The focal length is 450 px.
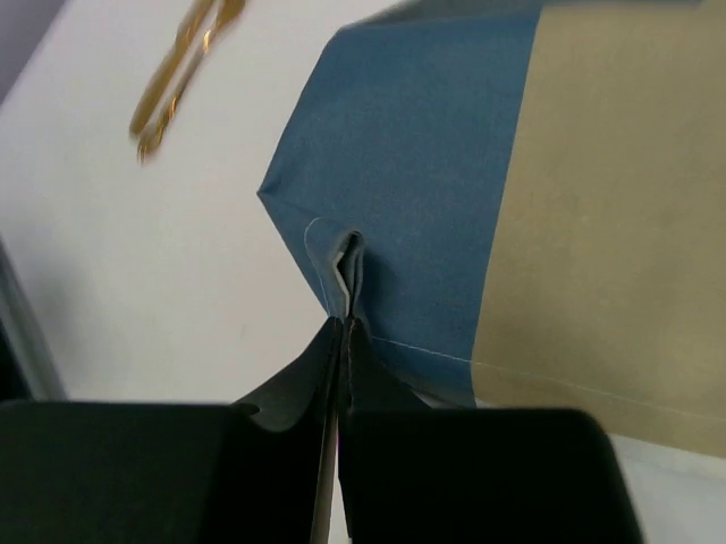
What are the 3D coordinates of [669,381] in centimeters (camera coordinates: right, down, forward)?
(12.7, 4.2, 18.2)

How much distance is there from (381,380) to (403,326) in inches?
5.43

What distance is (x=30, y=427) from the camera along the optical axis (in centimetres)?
3.3

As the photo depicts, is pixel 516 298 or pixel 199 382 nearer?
pixel 516 298

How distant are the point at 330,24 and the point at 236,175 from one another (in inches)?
5.19

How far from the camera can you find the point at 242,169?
34.6 cm

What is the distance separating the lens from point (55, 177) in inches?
18.07

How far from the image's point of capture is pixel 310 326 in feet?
1.005

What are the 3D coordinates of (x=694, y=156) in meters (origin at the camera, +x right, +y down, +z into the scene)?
(0.143, -0.053, 0.189)

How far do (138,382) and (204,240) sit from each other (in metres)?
0.137

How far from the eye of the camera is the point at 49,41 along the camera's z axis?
0.488 m

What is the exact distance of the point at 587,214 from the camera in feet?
0.662

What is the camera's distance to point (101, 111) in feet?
1.423

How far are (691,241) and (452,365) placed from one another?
0.116 m

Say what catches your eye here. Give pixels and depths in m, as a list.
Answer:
- blue-and-tan striped cloth placemat (430,169): 0.235 m

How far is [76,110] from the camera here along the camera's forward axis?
1.487 feet

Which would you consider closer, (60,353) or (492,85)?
(492,85)

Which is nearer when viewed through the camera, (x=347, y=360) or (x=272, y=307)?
(x=347, y=360)
